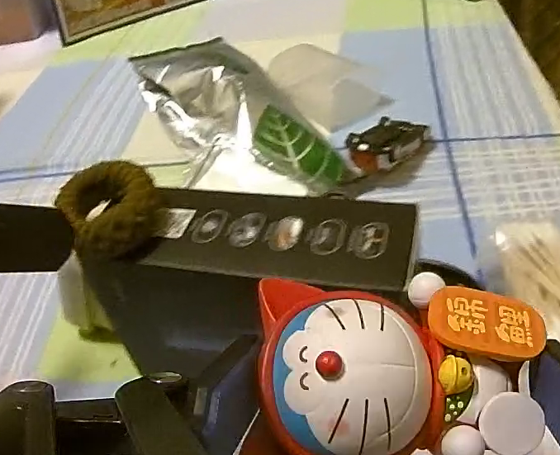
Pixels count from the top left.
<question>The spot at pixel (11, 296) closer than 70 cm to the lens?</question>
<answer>Yes</answer>
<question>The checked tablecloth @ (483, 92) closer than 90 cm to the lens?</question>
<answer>Yes</answer>
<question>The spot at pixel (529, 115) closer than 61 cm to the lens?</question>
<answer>Yes</answer>
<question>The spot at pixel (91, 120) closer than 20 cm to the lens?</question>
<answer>No</answer>
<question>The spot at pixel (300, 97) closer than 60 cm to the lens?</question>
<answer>Yes</answer>
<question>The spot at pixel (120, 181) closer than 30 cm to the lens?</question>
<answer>Yes</answer>
